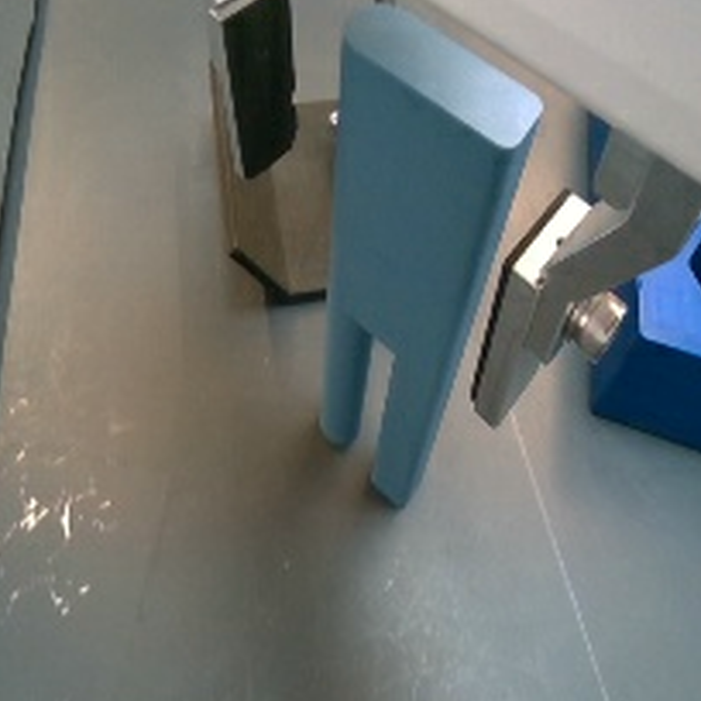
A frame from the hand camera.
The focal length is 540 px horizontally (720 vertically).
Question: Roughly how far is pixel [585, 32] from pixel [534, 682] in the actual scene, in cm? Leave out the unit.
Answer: 20.0

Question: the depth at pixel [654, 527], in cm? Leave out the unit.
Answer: 24.7

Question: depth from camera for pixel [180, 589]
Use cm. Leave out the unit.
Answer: 21.7

